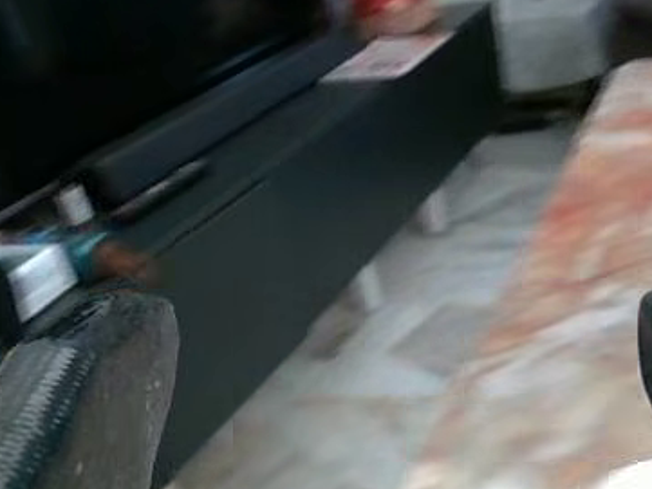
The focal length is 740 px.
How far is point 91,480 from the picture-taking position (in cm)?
7.0

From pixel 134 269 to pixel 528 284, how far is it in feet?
2.062

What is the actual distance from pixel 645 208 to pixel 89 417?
1.672ft

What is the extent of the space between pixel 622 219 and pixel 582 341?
14.1cm

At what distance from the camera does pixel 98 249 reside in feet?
3.143

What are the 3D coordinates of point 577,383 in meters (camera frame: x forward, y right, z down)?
(0.376, 0.132, 0.073)

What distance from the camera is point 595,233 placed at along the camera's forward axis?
0.500m

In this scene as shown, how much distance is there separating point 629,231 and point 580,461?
0.212 meters

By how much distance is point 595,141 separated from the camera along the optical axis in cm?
63.2

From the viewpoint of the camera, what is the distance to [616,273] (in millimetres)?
451

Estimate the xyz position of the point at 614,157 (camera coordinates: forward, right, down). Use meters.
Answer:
(0.593, 0.239, -0.072)

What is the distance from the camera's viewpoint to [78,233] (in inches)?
39.68

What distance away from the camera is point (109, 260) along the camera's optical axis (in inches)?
37.62

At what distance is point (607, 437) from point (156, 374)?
0.301m

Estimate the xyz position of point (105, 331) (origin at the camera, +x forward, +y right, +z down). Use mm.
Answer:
(81, -24, 9)

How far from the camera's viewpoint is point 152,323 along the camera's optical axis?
0.296 ft

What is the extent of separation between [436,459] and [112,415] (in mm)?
302

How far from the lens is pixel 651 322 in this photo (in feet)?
0.320
